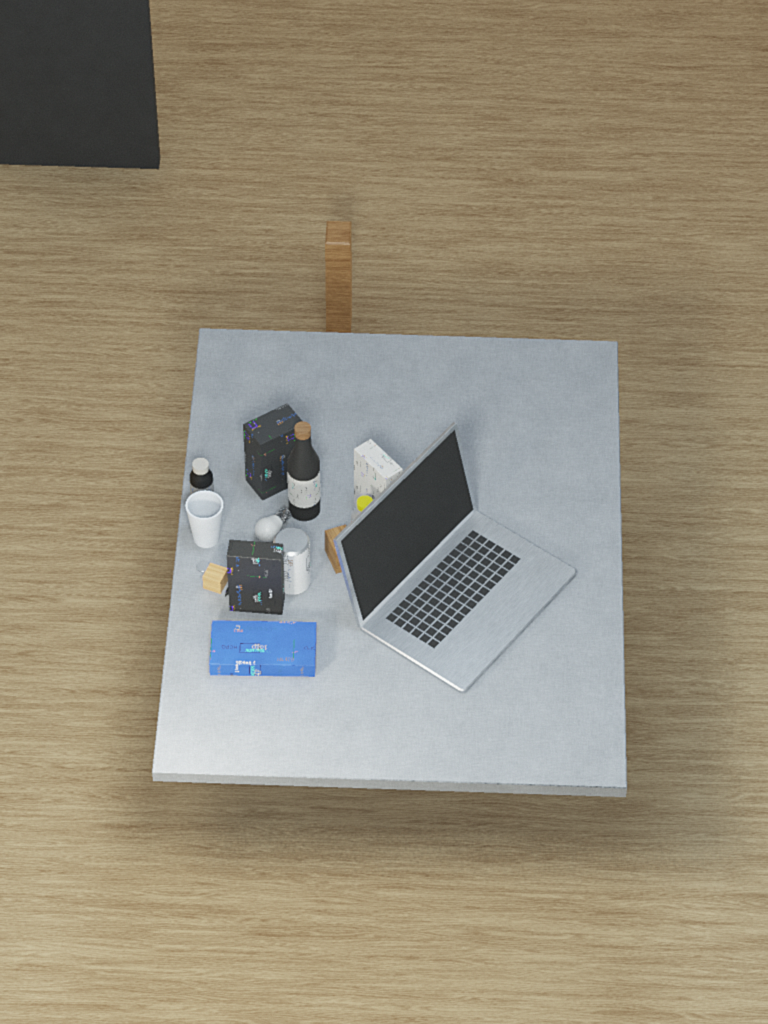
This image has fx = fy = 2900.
Question: What depth does the camera see the bulb seen at (x=271, y=525) at?
Options: 1.19 m | 5.34 m | 2.52 m
Answer: 5.34 m

Question: What depth does the camera see the box seen at (x=256, y=577) at?
Options: 5.19 m | 3.65 m | 7.38 m | 10.50 m
Answer: 5.19 m

Question: What depth does the camera see pixel (x=151, y=656) at?
Options: 6.13 m | 3.42 m
Answer: 6.13 m

